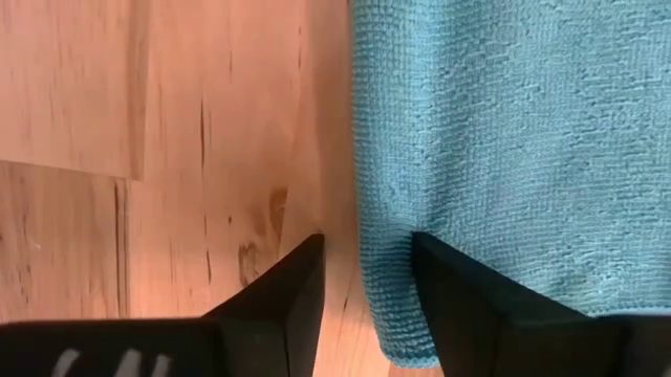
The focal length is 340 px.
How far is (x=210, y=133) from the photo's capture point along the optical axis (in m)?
0.100

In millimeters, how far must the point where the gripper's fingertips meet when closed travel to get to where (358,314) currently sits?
25

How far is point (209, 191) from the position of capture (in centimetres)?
10.4

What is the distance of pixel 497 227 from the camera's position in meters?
0.106

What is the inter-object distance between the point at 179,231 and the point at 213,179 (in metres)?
0.021

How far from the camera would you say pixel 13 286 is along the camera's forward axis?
0.108 metres

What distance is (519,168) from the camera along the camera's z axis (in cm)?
10.3

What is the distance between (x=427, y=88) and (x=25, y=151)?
0.119 metres

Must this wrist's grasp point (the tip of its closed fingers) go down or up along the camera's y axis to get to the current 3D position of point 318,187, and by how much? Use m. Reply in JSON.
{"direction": "up", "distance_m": 0.019}

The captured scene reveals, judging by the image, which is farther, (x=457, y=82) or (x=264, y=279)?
(x=457, y=82)

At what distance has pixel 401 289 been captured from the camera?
10.7 centimetres

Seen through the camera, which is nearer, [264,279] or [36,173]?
[264,279]

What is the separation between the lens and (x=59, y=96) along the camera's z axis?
3.78 inches

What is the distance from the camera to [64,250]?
106mm

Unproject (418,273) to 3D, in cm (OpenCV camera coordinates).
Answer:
(2.2, 2.4, 9.8)

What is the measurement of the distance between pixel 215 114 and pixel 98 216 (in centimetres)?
4.9

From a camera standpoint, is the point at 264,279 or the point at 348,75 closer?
the point at 264,279

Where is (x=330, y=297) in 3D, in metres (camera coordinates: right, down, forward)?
(-0.003, 0.036, 0.114)

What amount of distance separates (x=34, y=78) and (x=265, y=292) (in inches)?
3.65

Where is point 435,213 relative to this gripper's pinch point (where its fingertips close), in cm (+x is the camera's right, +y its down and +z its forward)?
(1.9, -1.1, -0.4)

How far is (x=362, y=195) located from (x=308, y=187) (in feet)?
0.054

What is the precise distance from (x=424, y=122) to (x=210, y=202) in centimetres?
6.9

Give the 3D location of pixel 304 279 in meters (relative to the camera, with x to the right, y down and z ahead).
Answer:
(-0.008, 0.019, 0.073)

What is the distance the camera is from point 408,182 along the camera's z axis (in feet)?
0.334

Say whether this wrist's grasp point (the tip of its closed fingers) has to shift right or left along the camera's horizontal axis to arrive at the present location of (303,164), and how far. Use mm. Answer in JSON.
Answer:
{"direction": "left", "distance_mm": 22}
